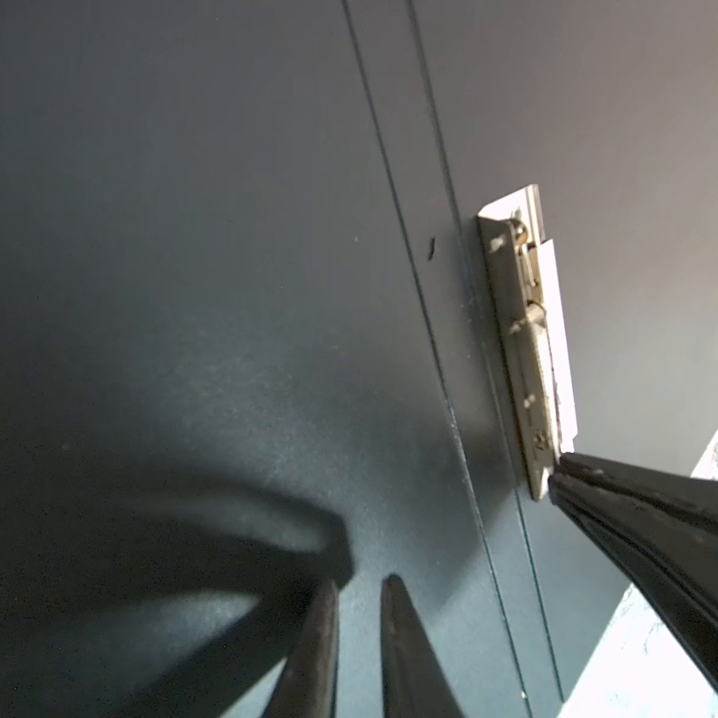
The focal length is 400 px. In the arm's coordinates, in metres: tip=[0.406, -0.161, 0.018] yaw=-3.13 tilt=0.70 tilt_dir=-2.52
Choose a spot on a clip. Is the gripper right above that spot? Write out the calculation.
Clip: pixel (532, 347)
Spot straight below the gripper: (341, 588)
Error right in the image ≈ 0.061 m
Error up in the image ≈ 0.053 m
Image right, in the arm's axes = (cos(yaw), sin(yaw)) = (cos(-3.13), sin(-3.13)) = (-1.000, -0.012)
Image up, in the arm's axes = (-sin(yaw), cos(yaw)) = (0.012, -1.000)
Move = error right × image right + error up × image up = 0.061 × (-1.000, -0.012) + 0.053 × (0.012, -1.000) = (-0.060, -0.054) m
New position = tip + move = (0.406, -0.161) + (-0.060, -0.054) = (0.346, -0.215) m
Distance to move = √((-0.060)² + (-0.054)²) = 0.081 m
Lined up (within 0.02 m)? 0.081 ≥ 0.02, so no
